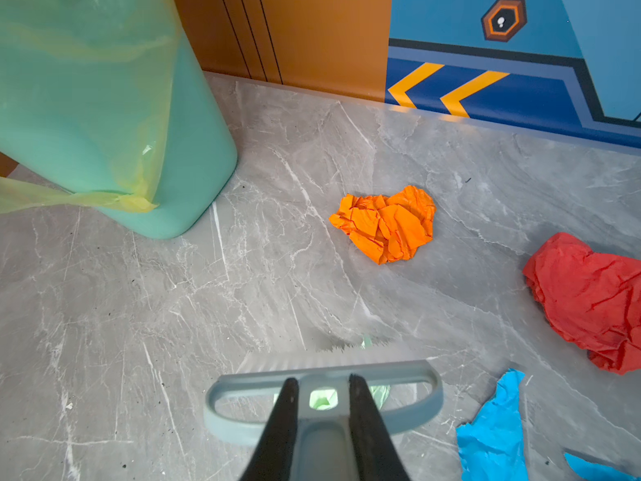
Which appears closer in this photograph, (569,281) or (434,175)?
(569,281)

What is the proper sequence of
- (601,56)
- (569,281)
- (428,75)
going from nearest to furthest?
(569,281)
(601,56)
(428,75)

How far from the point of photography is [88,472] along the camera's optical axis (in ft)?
0.920

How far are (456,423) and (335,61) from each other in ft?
1.582

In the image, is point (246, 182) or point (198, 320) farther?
point (246, 182)

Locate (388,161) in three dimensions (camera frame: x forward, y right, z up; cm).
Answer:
(38.6, 9.6, 10.5)

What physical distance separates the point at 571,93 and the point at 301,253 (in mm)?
394

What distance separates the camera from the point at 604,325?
255 mm

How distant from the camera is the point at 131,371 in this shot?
1.035 ft

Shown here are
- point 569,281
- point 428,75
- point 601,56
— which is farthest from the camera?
point 428,75

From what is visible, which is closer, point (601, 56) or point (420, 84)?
point (601, 56)

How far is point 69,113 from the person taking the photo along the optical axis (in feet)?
0.676

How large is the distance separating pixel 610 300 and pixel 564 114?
0.247 meters

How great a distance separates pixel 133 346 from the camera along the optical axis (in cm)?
32.7

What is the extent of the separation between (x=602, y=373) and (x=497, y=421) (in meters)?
0.108

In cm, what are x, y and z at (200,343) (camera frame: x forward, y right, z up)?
(31.6, -13.5, -10.8)

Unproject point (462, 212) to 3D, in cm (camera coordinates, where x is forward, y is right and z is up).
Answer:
(33.7, 17.5, 3.3)

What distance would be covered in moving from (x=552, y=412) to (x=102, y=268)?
529 millimetres

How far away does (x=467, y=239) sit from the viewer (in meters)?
0.322

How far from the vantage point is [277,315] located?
0.317m

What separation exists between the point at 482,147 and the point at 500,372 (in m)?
0.266

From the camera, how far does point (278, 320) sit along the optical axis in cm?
31.5

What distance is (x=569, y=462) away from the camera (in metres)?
0.228
